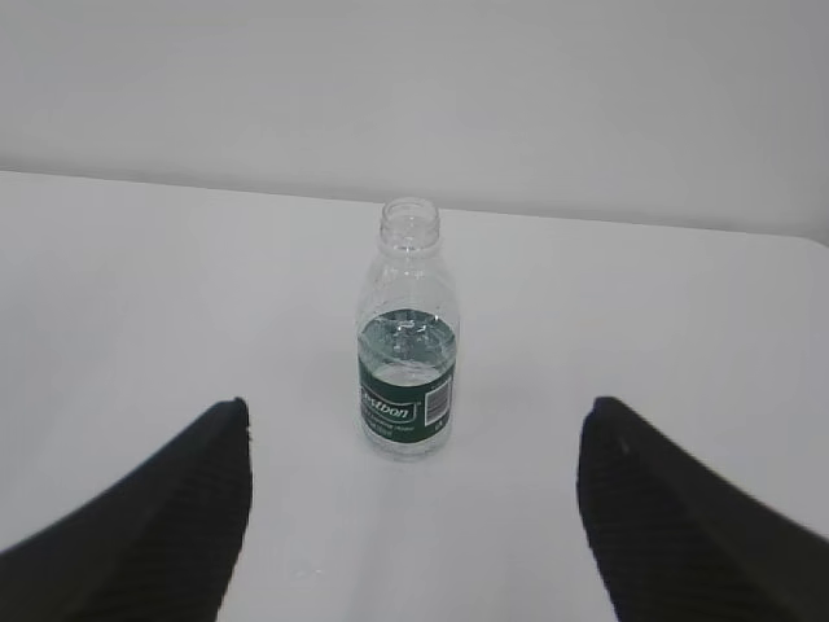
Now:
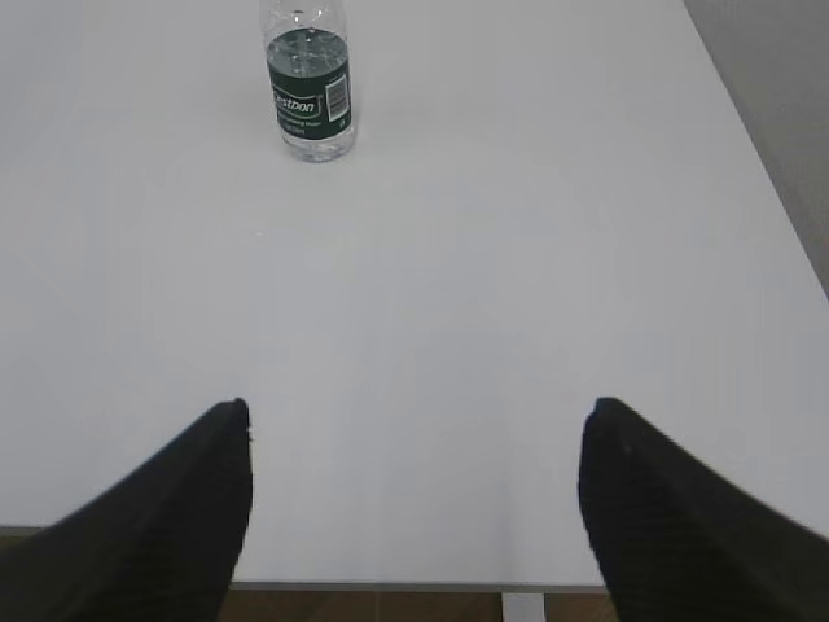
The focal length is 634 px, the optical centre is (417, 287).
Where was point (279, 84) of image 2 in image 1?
[369, 385]
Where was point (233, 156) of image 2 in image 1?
[302, 442]
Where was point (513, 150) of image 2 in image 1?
hidden
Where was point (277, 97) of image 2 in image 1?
[365, 394]
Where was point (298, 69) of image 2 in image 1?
[395, 377]
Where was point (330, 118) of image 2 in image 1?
[426, 423]
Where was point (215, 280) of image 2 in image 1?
out of view
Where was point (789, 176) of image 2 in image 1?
out of view
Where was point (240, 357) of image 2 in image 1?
out of view
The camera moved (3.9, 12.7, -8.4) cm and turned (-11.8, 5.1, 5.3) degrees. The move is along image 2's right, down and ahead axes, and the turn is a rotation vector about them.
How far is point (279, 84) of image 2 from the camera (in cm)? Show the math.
Same point in image 1: (369, 385)
Lens distortion: small
Without the rotation = (369, 385) rotated by (11.8, -5.1, -5.3) degrees = (316, 261)
Shift in y = 261 − 84 = 177 px
Pixels from centre = 261 − 287 = -26 px
Depth = (focal length × move down − pixels from centre × move ahead) / shift = (634 × 12.7 − (-26) × (-8.4)) / 177 = (8051.8 − 218.4) / 177 = 7833.4 / 177 = 44.3 cm
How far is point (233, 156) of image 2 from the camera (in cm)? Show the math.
Same point in image 1: (302, 442)
Lens distortion: small
Without the rotation = (302, 442) rotated by (11.8, -5.1, -5.3) degrees = (256, 323)
Shift in y = 323 − 156 = 167 px
Pixels from centre = 323 − 287 = 36 px
Depth = (focal length × move down − pixels from centre × move ahead) / shift = (634 × 12.7 − 36 × (-8.4)) / 167 = (8051.8 − (-302.4)) / 167 = 8354.2 / 167 = 50.0 cm
